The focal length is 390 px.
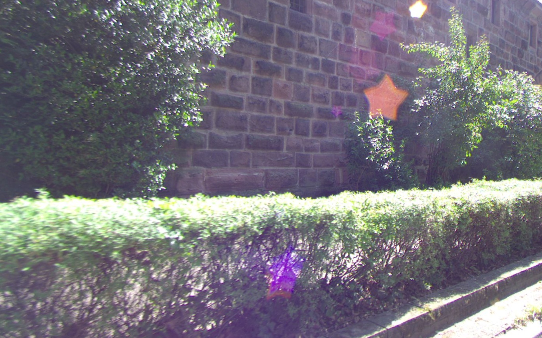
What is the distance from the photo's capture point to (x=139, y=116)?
656 cm

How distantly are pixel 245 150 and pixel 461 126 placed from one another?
214 inches

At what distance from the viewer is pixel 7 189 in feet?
16.3

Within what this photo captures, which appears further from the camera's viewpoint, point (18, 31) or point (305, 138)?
point (305, 138)

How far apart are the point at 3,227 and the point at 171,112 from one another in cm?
294

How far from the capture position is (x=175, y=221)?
665 cm

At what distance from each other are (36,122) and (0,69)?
36.3 inches

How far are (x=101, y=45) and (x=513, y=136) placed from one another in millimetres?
13309

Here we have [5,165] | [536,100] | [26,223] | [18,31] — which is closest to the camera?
[18,31]

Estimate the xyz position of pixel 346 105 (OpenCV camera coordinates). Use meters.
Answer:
(2.05, -1.65, 10.34)

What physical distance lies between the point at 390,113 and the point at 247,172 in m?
4.24

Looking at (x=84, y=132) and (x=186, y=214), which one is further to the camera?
(x=186, y=214)

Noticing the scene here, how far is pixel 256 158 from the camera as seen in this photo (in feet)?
28.6

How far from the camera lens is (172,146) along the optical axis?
24.9 ft

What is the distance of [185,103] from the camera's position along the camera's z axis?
6.43 meters

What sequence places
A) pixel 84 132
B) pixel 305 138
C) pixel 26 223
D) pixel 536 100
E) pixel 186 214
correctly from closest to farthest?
pixel 84 132 → pixel 26 223 → pixel 186 214 → pixel 305 138 → pixel 536 100

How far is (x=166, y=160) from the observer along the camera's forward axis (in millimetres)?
6703

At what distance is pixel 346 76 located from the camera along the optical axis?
1029 cm

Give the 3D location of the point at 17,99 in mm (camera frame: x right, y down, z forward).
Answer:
(-2916, -780, 4767)

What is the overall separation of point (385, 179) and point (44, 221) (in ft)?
22.7

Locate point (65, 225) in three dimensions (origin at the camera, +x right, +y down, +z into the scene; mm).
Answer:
(-2719, 725, 5479)

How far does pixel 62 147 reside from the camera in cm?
505

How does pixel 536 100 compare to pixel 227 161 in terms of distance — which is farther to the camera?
pixel 536 100
